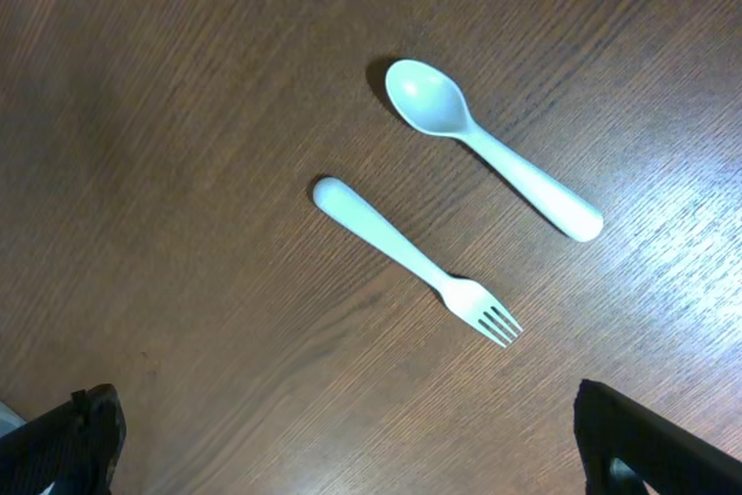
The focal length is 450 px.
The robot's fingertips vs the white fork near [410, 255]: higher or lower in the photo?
Lower
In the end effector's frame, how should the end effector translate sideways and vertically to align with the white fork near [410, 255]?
1.8 inches to the right, then 2.1 inches down
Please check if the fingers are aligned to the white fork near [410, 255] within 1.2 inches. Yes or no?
No
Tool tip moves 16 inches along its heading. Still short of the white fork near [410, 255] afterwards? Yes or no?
No
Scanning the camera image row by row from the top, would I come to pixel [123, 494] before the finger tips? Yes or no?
No
